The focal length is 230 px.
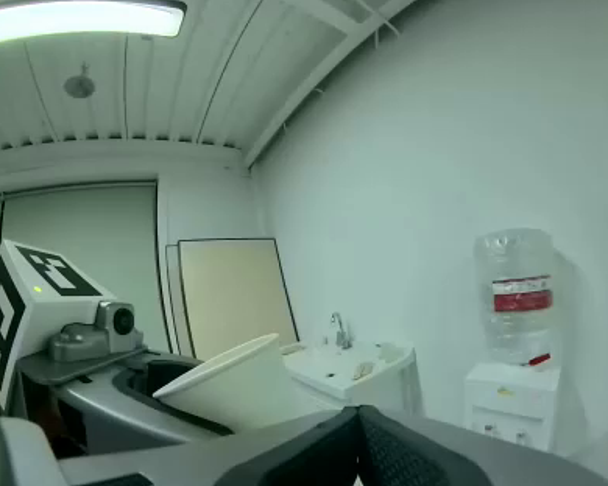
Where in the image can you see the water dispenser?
[518, 388]

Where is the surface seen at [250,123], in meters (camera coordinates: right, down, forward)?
(-0.593, -1.266, 2.494)

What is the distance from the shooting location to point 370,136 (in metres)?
1.378

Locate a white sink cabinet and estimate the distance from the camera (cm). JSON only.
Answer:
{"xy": [362, 369], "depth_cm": 99.0}

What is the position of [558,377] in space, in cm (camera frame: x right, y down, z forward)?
(72.8, 36.5, 35.8)

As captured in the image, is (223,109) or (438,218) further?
(223,109)

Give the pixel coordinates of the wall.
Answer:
(605,126)

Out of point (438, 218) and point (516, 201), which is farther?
point (438, 218)

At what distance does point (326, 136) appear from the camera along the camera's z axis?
175.4 cm

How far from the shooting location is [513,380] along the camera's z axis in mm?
436

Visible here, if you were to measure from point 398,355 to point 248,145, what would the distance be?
2702mm

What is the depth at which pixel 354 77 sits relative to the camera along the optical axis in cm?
151.9

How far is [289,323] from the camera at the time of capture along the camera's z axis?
2138 millimetres

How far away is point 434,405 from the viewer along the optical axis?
35.40 inches

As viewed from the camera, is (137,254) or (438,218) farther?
(137,254)

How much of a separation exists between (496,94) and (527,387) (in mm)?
1134

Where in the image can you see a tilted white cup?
(236,379)

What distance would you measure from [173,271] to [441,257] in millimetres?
2223

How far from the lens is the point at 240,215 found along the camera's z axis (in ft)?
8.805

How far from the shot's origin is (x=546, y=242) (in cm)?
47.7

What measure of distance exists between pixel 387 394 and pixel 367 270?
28.28 inches
